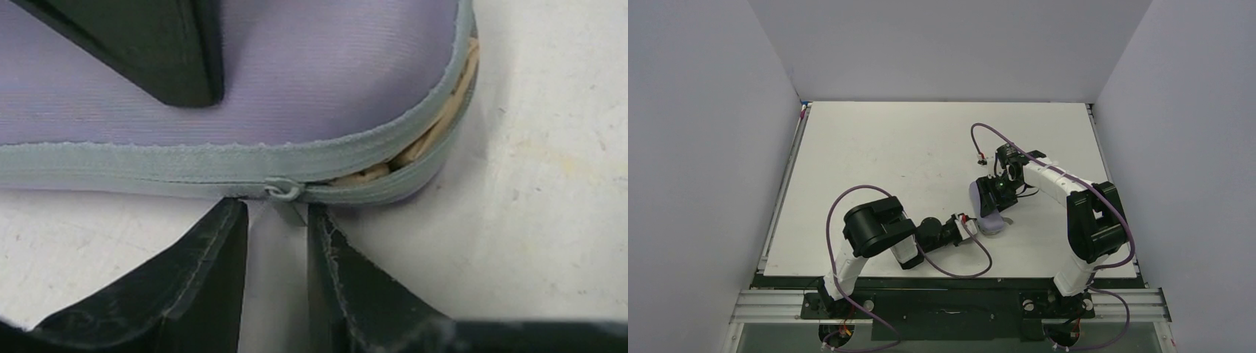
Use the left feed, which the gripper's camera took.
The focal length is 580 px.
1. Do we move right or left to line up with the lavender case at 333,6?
For the lavender case at 333,6, it's right.
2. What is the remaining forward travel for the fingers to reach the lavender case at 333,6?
Around 1.3 centimetres forward.
